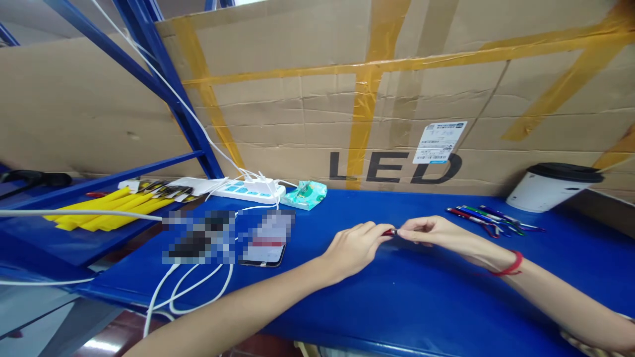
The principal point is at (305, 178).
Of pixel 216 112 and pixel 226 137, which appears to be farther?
pixel 226 137

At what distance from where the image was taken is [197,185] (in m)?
0.52

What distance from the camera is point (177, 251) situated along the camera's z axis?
0.30 m

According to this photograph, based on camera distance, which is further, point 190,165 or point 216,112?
point 190,165

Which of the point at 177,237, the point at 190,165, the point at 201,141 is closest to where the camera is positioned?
the point at 177,237

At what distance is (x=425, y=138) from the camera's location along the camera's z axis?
0.37 m

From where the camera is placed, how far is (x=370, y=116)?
0.36 m

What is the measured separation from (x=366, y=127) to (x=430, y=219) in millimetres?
289

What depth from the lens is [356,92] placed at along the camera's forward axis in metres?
0.34

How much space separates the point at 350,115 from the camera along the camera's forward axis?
1.205ft

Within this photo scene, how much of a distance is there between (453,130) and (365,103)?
212 millimetres

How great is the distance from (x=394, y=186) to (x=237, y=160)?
0.50m

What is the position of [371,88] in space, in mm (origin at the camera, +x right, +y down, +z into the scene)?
(138, -250, 326)

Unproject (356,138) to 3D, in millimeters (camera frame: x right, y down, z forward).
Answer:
(133, -139, 402)

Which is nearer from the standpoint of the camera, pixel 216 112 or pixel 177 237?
pixel 177 237

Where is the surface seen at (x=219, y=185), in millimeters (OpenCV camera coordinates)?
(-268, 26, 490)

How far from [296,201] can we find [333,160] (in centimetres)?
18.9

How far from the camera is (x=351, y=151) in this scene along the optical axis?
16.93 inches

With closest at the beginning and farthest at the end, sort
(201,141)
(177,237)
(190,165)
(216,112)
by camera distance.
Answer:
(177,237), (216,112), (201,141), (190,165)

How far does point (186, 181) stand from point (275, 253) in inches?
19.23

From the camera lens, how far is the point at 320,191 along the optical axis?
0.47m

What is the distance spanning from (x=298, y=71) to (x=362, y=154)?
291 millimetres

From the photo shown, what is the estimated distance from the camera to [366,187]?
1.627ft
